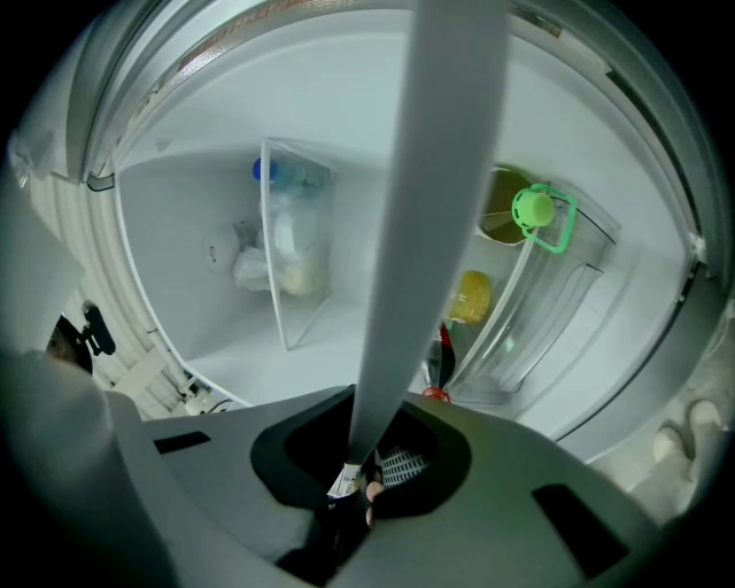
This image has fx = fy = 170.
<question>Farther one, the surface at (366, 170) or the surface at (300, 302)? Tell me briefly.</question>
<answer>I'd go with the surface at (300, 302).</answer>
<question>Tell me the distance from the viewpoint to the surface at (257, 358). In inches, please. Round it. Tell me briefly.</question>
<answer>Somewhere near 14 inches.</answer>
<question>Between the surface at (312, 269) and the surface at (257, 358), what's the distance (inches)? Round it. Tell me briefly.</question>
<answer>They're about 10 inches apart.</answer>
